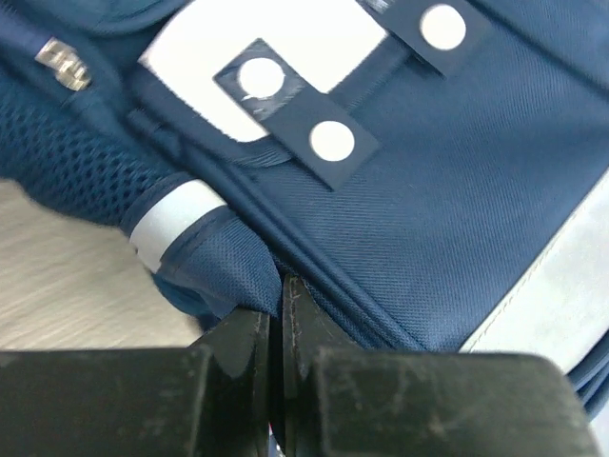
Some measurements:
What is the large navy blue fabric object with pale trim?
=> It appears to be a bag.
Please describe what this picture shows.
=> The picture shows a close view of a navy blue fabric bag with white trim, a mesh section and dark tabs bearing white dots, with the dark jaws of a gripper at the bottom edge.
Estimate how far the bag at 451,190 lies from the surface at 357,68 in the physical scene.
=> 2.5 inches
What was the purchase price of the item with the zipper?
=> The photo cannot show that.
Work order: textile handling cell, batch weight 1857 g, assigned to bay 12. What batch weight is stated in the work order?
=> The stated batch weight is 1857 g.
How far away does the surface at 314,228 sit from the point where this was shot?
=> 6.0 inches
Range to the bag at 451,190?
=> 6.7 inches
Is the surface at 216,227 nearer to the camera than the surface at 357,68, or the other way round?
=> The surface at 216,227
